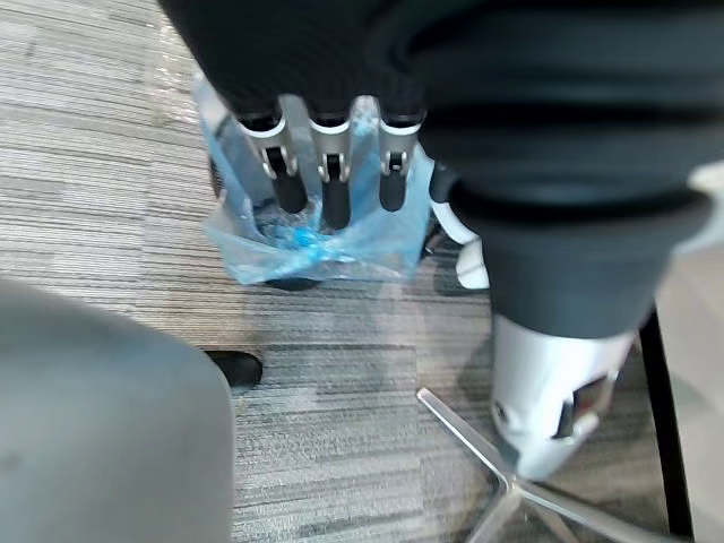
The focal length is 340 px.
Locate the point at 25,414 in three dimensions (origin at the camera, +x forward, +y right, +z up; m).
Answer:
(0.102, -0.105, -0.041)

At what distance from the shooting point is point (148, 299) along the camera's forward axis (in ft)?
1.693

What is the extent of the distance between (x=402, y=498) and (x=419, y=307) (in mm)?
335

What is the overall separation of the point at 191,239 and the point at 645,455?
1.030 m

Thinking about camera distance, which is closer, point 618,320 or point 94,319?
point 618,320

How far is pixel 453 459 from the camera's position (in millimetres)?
628

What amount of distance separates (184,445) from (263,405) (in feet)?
1.376

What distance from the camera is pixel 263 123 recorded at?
11.8 centimetres

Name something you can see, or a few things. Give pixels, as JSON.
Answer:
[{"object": "blue bag", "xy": [307, 242]}]

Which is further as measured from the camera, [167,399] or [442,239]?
[442,239]

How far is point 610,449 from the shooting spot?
72.7 centimetres

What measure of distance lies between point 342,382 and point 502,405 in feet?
1.778

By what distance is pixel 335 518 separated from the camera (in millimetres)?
543

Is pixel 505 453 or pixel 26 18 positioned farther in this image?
pixel 26 18

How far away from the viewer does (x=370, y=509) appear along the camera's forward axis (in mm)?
564

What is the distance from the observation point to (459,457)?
633 millimetres

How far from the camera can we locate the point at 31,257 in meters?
0.481

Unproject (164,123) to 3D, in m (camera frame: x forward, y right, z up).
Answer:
(0.583, -0.353, 0.267)
